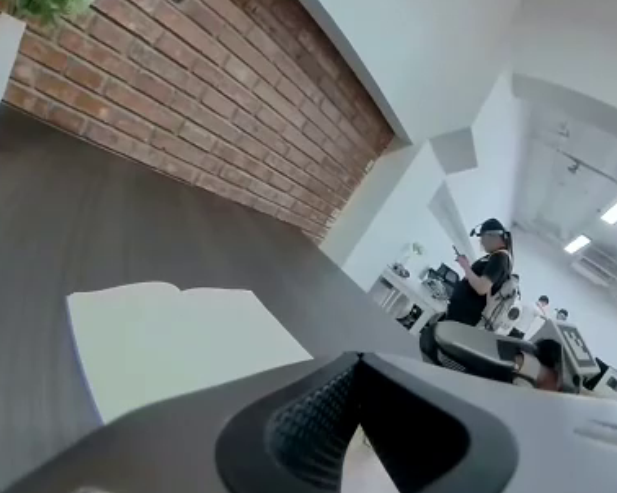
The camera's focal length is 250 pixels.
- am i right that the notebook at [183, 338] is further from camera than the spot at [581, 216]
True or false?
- false
